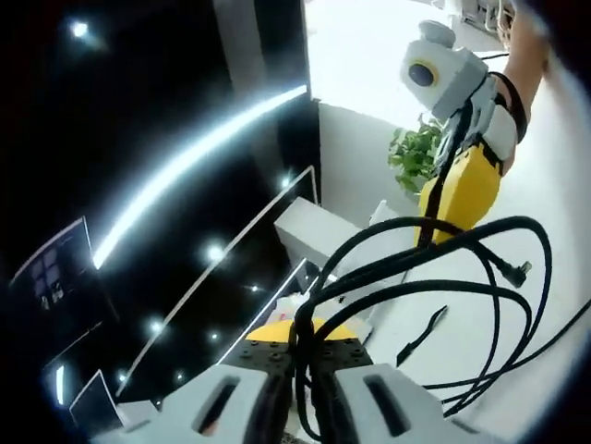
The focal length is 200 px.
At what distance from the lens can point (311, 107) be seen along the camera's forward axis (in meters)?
2.96

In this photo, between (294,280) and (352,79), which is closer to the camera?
(352,79)

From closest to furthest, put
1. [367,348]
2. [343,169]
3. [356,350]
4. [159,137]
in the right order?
1. [356,350]
2. [367,348]
3. [159,137]
4. [343,169]

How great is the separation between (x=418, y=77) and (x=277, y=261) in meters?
4.74

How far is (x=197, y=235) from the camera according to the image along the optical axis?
2.53 meters

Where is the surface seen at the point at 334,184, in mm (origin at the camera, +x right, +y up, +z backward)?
(683, 874, -4066)

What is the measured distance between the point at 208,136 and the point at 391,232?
5.788ft

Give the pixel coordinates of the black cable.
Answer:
(435, 284)

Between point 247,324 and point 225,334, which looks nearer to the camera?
point 225,334

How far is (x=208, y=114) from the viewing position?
1.75m

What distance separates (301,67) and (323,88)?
1.647 feet

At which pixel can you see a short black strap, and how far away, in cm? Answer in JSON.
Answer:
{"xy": [422, 334], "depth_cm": 25.6}

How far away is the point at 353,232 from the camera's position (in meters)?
3.15

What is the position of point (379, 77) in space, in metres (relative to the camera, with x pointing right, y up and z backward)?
(0.971, 1.861, -1.783)

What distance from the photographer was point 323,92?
2504 mm

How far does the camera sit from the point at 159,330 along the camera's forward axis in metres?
2.07

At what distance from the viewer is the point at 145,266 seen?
1944 millimetres

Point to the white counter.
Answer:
(540, 264)

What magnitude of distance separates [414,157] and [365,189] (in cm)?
289.9

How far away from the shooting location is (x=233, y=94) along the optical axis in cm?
182.8
